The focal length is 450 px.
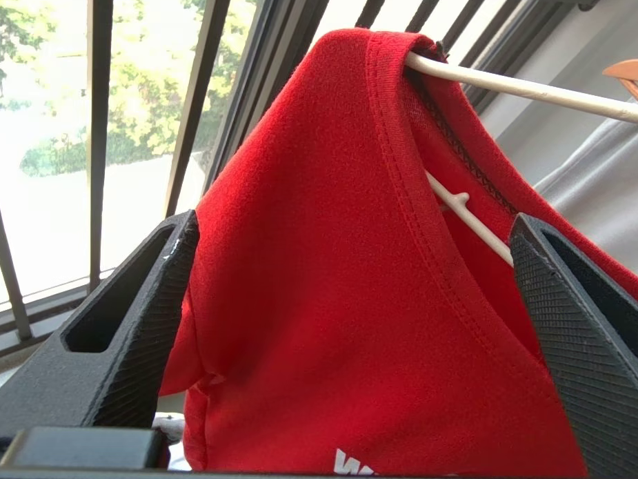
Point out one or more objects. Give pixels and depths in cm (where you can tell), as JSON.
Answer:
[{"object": "collar", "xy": [405, 174], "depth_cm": 17.1}, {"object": "thin white hanger", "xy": [564, 99]}]

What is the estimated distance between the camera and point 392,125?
0.17 meters

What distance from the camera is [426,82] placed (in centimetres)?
17.2

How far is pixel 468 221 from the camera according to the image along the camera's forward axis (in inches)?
7.06

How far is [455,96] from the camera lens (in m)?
0.17

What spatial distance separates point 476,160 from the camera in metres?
0.18

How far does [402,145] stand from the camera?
169mm

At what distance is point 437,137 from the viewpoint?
0.18 meters
